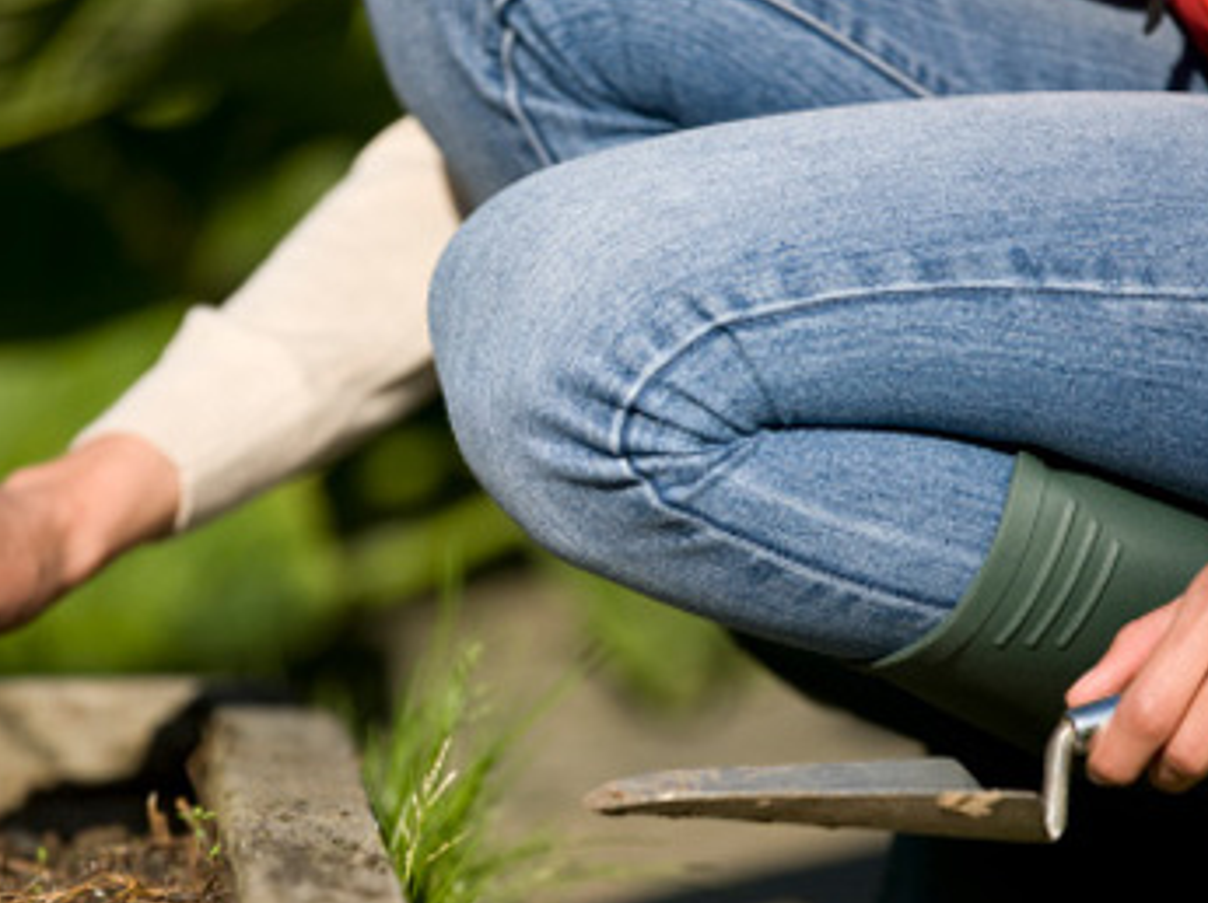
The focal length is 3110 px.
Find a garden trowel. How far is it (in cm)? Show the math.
Location: (873, 789)
Edges: (586, 803), (1069, 782)
Size in the image = sqrt((1069 - 586)^2 + (803 - 782)^2) = 483 px
Real size ≈ 17.1 cm
Distance = focal length * real size / size in the image = 3110 * 17.1 / 483 = 110.1 cm
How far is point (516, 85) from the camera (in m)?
1.277
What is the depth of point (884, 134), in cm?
112.3
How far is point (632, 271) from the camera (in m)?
1.110
